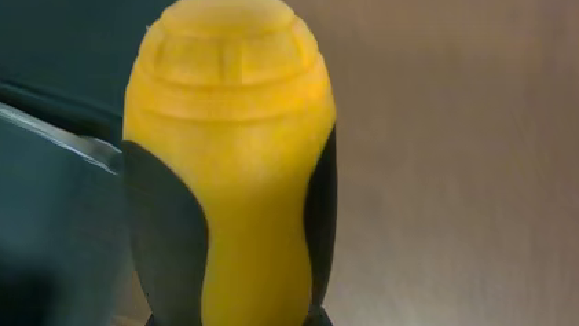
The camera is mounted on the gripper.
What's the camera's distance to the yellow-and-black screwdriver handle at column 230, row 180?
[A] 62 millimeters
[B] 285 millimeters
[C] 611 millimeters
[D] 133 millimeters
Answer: [A]
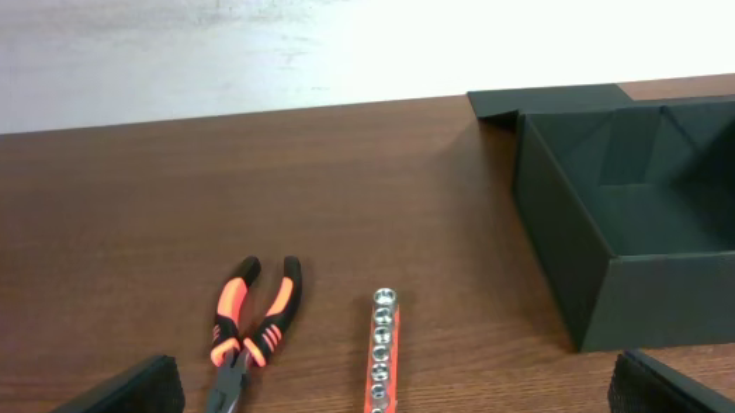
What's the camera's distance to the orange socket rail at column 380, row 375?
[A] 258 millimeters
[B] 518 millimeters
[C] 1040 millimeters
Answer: [A]
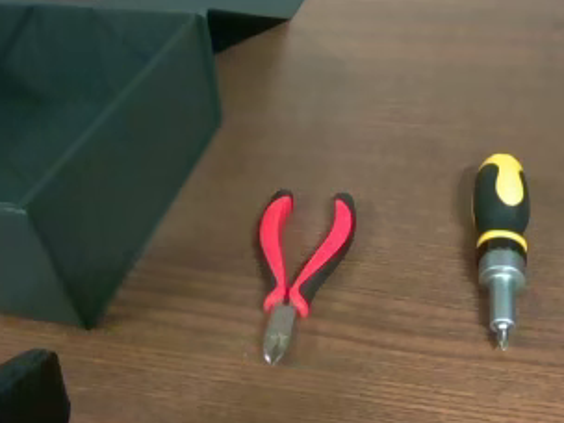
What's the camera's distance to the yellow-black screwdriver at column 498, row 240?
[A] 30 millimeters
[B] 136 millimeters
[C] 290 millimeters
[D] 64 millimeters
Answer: [C]
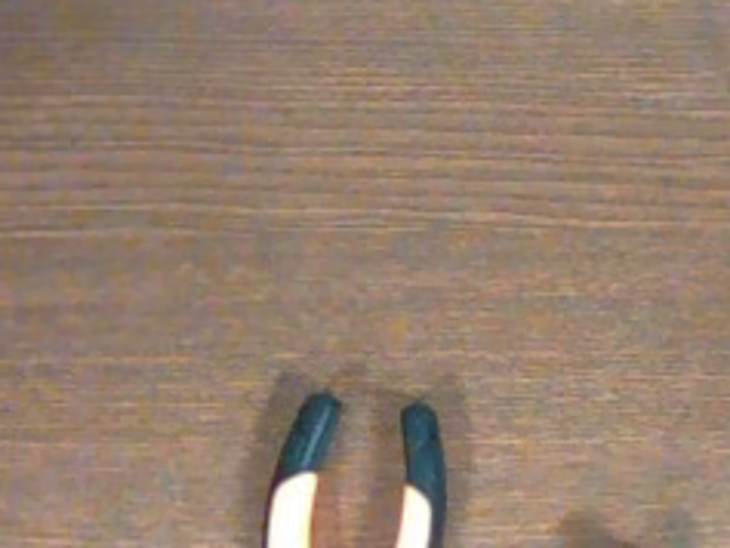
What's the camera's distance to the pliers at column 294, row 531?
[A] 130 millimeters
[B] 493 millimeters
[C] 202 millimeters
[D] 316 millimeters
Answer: [D]
